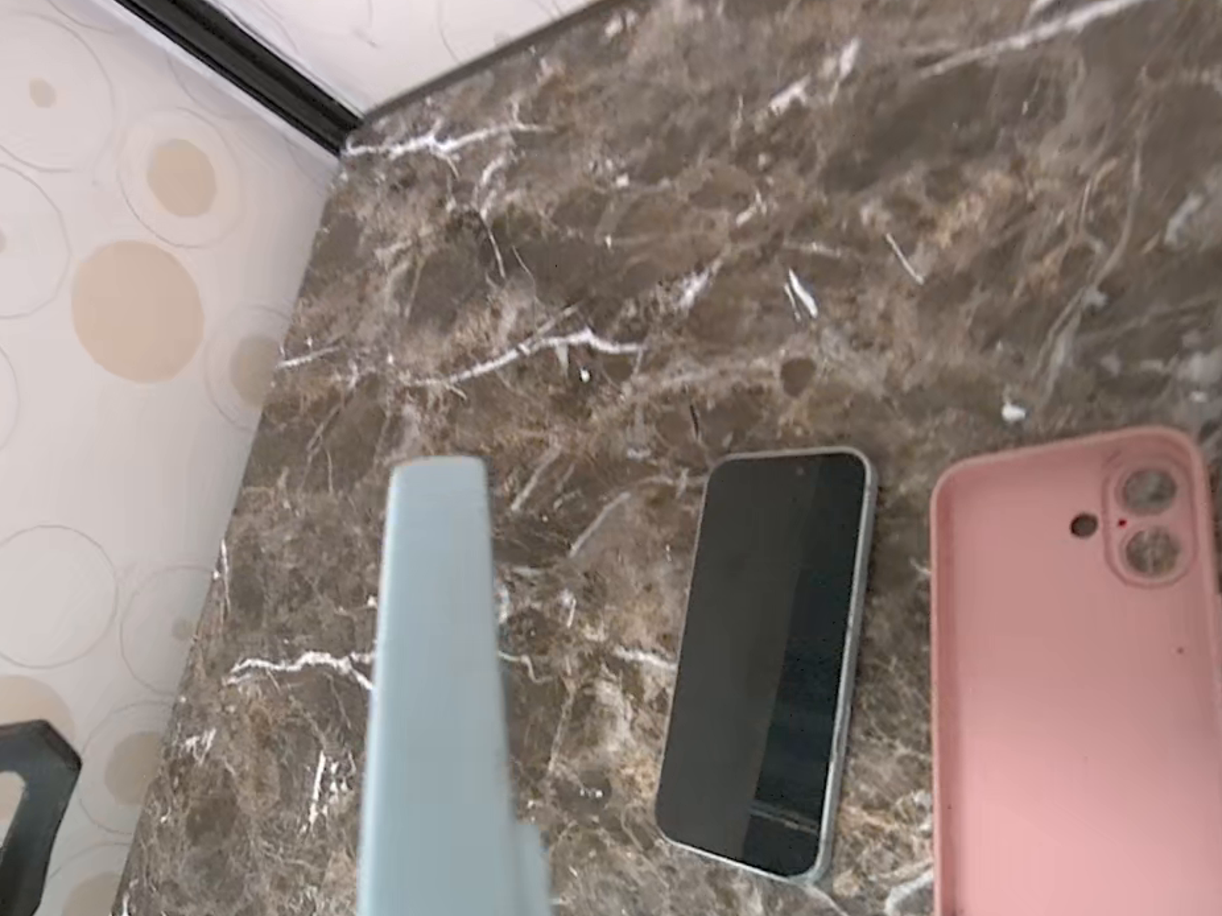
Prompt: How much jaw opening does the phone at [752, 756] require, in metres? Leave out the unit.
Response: 0.067

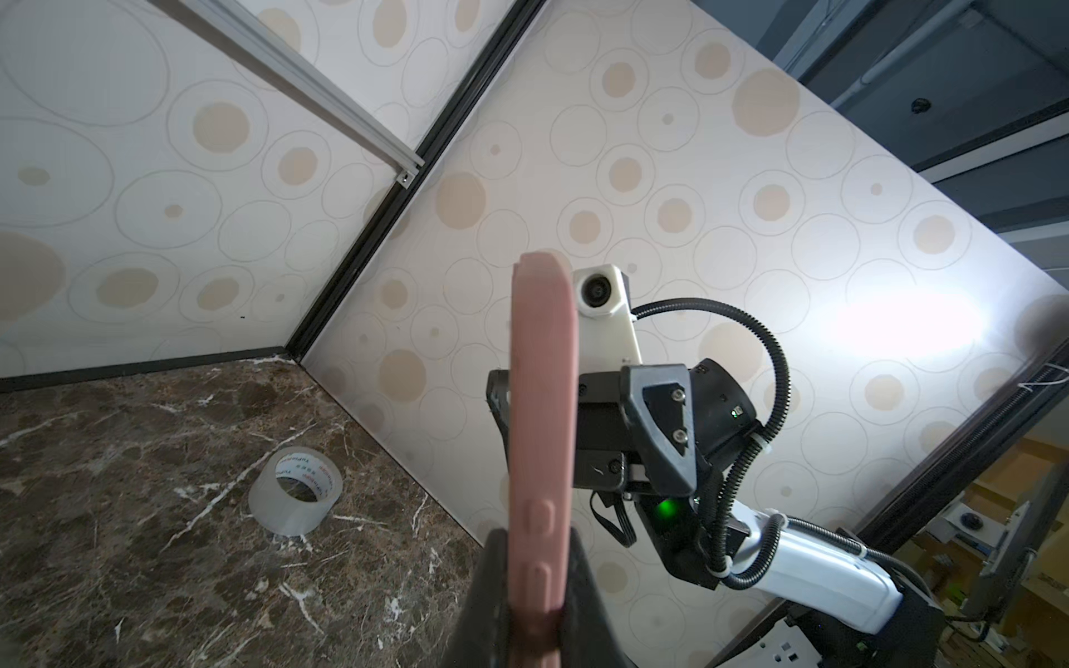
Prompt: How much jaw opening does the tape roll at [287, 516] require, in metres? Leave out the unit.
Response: 0.093

